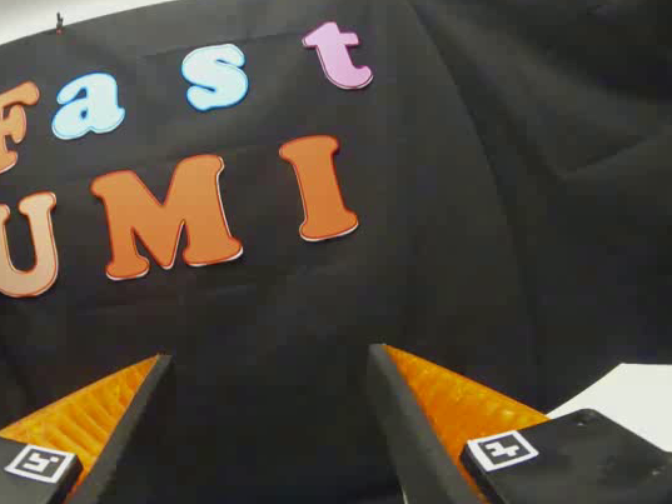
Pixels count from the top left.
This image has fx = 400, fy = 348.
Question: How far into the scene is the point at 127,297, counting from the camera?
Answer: 1.14 m.

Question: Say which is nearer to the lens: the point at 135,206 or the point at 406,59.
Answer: The point at 135,206.

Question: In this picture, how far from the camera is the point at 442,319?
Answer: 1.31 m.

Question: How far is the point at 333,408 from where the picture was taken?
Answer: 1.28 m.

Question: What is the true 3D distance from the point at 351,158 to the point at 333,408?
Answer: 0.97 m.

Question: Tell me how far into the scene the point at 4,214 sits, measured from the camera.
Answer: 1.03 m.

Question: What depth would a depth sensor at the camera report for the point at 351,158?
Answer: 1.29 m.

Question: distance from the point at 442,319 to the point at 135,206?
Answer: 1.07 m.

